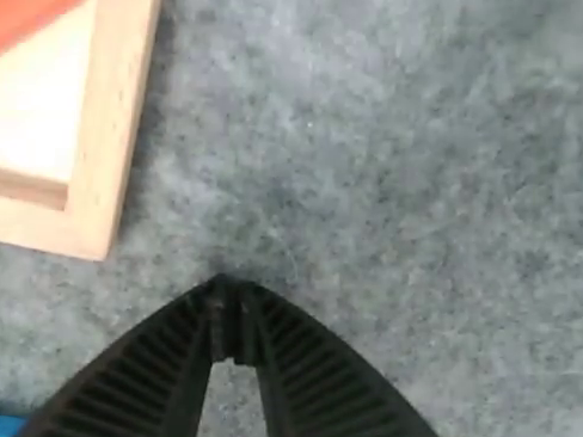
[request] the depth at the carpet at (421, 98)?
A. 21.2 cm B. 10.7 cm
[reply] B
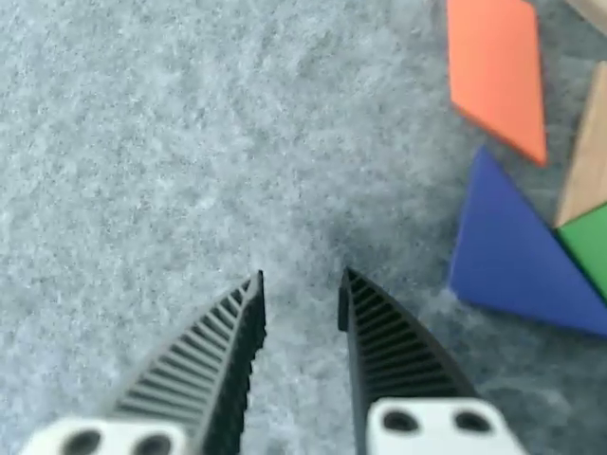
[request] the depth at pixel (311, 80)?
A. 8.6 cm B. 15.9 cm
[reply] B
